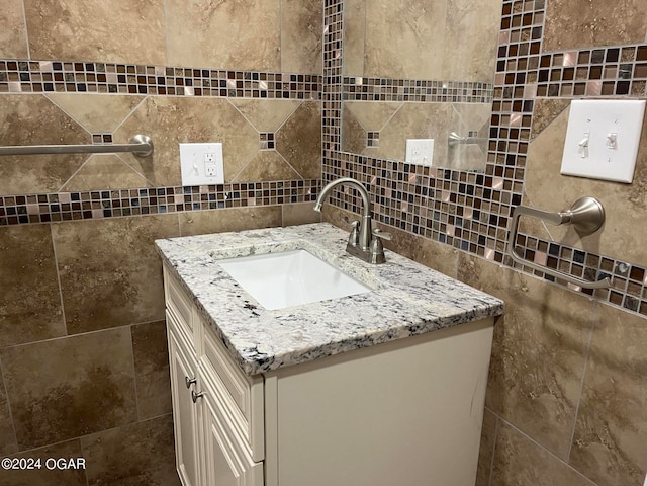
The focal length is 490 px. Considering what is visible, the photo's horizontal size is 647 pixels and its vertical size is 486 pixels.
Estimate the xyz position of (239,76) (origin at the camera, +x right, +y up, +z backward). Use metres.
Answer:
(-0.25, 0.49, -1.47)

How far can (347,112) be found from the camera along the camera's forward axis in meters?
1.51

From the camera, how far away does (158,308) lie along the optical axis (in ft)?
4.99

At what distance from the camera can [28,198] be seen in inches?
51.2

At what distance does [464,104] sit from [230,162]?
0.73 m

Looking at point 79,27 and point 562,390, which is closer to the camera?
point 562,390

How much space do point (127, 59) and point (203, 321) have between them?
769 mm

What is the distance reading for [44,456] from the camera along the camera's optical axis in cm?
147

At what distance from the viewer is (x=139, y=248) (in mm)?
1456

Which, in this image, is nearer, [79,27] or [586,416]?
[586,416]

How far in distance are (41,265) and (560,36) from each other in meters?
1.34

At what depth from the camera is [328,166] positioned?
1620mm

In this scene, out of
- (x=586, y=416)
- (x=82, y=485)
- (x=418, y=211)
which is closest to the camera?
(x=586, y=416)

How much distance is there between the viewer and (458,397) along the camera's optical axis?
3.37ft

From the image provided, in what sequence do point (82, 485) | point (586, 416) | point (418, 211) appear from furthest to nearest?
1. point (82, 485)
2. point (418, 211)
3. point (586, 416)

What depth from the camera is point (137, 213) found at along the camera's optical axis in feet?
4.70

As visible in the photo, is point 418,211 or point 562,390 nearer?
point 562,390

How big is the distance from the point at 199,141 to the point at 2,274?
637 mm

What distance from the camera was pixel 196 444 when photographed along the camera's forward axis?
1268 mm

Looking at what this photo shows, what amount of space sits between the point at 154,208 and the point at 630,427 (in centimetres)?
125

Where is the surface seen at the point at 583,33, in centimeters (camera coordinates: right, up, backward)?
(42, 34, -81)

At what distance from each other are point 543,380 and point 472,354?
14cm

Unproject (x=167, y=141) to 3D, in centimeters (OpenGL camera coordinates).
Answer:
(-45, 29, -142)
